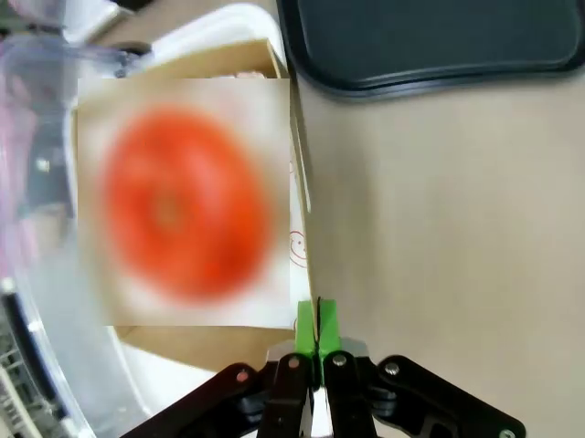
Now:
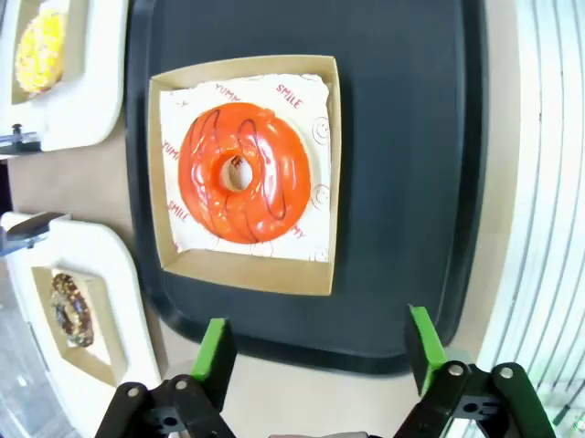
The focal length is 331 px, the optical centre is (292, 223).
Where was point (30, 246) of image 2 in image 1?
[122, 76]
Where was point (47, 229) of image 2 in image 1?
[147, 55]
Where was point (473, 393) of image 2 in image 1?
on the gripper
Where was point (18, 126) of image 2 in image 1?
out of view
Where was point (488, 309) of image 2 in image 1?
out of view
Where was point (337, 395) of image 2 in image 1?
[531, 142]
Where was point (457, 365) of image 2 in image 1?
on the gripper
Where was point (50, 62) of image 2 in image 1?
out of view
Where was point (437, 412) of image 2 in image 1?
on the gripper
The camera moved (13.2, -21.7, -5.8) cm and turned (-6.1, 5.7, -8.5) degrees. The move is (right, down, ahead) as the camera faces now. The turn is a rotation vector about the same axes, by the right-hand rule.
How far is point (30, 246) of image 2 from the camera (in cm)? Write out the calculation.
Same point in image 1: (122, 76)
Lens distortion: too large to triangulate
Depth: about 29.0 cm
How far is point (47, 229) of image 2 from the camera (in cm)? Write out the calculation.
Same point in image 1: (147, 55)
Lens distortion: too large to triangulate
Depth: about 29.4 cm
